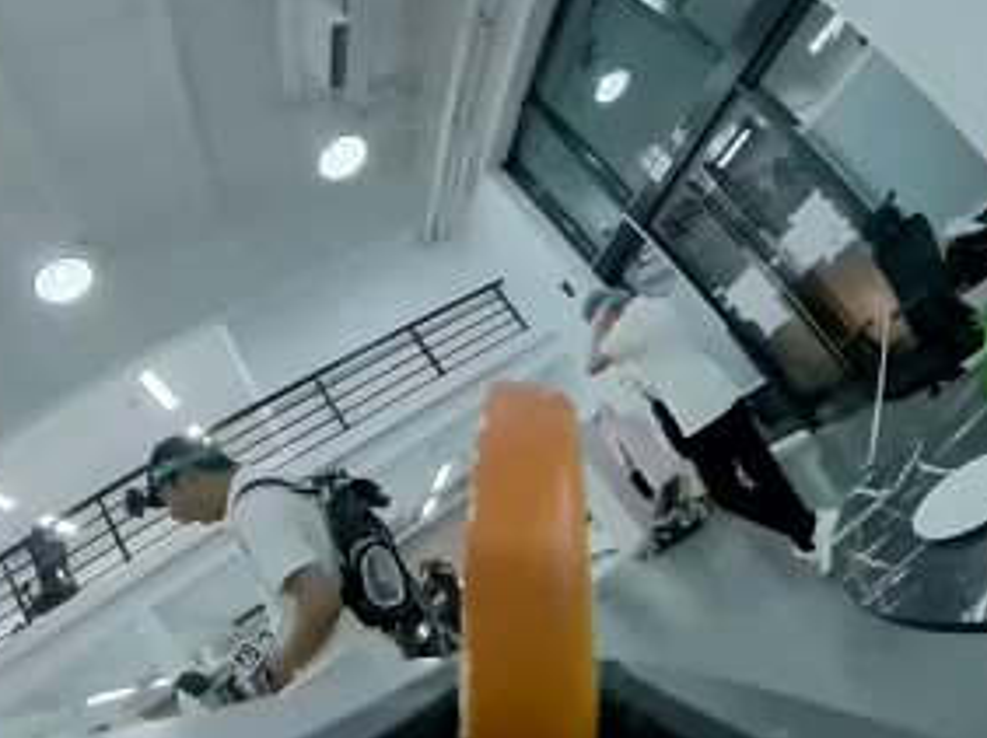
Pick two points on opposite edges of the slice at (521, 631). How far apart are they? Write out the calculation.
True size ≈ 2.2 cm
Endpoints: (463, 631), (593, 631)
Size in pixels = 593 − 463 = 130 px
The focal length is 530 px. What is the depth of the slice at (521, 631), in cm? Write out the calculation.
Distance = focal length × true size / size in pixels = 530 × 2.2 / 130 = 9.0 cm
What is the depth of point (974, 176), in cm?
251.5
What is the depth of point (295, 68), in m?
3.951
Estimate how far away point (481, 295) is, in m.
6.183
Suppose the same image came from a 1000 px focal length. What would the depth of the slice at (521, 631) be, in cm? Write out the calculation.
Distance = focal length × true size / size in pixels = 1000 × 2.2 / 130 = 16.9 cm
